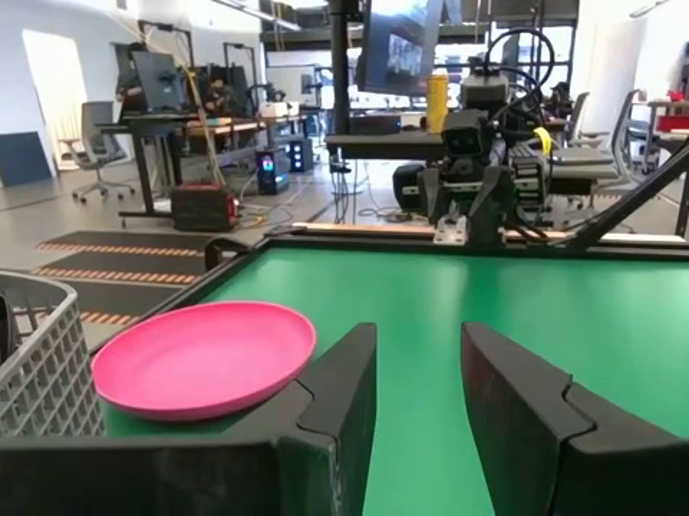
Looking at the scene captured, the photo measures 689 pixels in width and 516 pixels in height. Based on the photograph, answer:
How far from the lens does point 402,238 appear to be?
31.57 inches

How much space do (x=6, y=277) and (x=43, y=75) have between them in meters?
6.35

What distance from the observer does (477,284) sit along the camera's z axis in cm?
62.0

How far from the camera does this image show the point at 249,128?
203.77 inches

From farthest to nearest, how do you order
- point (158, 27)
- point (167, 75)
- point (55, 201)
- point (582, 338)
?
1. point (55, 201)
2. point (158, 27)
3. point (167, 75)
4. point (582, 338)

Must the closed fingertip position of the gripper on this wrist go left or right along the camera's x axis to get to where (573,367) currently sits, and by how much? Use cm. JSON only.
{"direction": "right", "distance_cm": 19.3}

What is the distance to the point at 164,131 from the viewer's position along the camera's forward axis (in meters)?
4.17

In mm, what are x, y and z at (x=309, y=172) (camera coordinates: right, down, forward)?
(-450, -1125, 6220)

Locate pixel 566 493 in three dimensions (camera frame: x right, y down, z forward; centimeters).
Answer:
(3.0, 3.2, 6.1)

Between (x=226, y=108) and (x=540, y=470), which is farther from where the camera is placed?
(x=226, y=108)

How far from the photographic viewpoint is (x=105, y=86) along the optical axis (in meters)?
5.78

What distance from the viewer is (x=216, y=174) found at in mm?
4434

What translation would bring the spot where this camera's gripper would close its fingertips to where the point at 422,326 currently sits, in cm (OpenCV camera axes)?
(6.8, 5.6, 40.5)

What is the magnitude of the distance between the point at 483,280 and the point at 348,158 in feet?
2.61

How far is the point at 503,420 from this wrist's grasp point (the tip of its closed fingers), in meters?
0.03

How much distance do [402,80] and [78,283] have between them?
257.3 centimetres

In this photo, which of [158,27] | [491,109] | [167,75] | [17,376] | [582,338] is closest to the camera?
[17,376]

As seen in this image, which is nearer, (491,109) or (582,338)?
(582,338)

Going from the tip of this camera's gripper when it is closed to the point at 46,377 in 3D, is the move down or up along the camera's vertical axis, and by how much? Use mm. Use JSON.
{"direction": "down", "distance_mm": 44}

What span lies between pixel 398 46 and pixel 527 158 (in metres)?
0.97

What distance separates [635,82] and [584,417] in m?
5.40

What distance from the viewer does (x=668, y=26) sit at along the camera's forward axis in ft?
13.63

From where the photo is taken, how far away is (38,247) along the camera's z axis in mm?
3845

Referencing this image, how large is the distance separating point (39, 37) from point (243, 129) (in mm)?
2488

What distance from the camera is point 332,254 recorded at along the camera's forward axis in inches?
30.41

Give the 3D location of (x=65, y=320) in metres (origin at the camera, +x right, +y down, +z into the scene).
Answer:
(-0.164, 0.037, 0.287)

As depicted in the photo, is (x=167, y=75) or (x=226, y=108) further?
(x=226, y=108)
